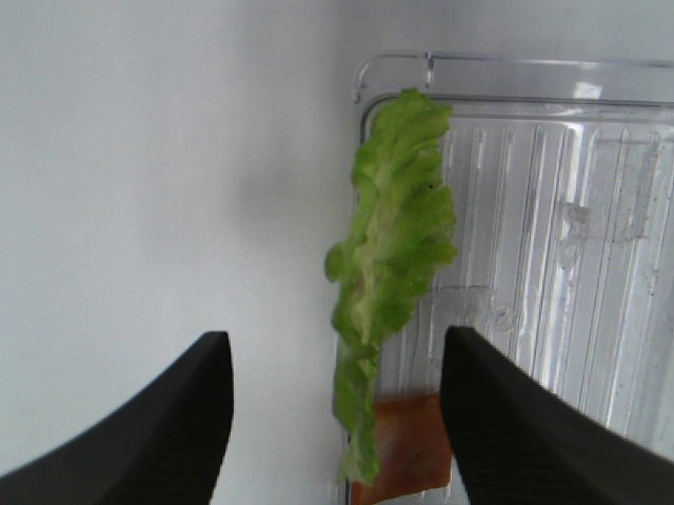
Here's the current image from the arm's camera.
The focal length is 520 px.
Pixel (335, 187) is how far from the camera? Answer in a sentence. It's about 20 cm away.
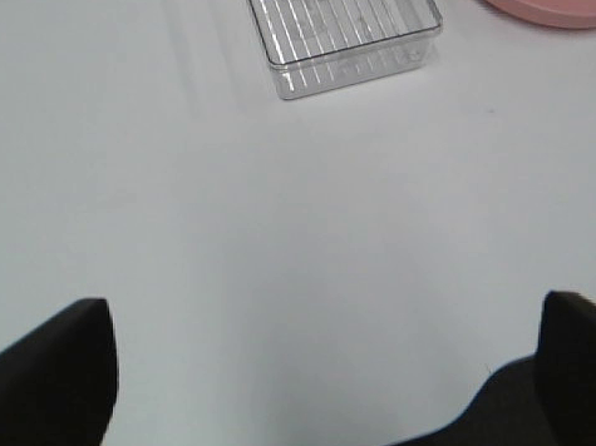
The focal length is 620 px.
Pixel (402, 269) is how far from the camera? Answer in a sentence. It's about 41 cm away.
